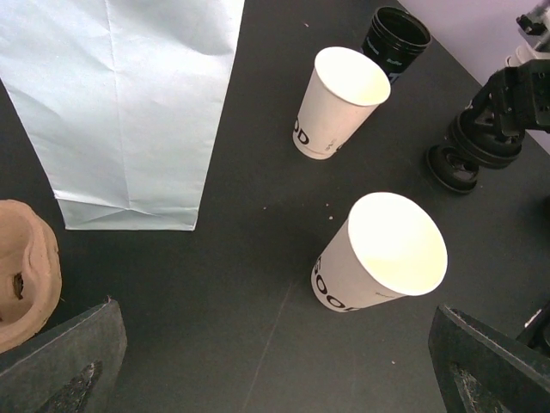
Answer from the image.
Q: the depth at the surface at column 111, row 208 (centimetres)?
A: 28.1 centimetres
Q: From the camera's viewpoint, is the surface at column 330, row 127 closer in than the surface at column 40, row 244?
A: Nope
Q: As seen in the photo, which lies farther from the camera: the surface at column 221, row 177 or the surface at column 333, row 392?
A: The surface at column 221, row 177
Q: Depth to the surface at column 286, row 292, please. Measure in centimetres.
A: 33.4 centimetres
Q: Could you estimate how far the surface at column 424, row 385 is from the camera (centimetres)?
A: 32.8 centimetres
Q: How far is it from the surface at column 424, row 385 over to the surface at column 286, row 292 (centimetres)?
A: 16.4 centimetres
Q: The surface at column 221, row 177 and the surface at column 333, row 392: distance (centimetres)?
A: 24.2 centimetres
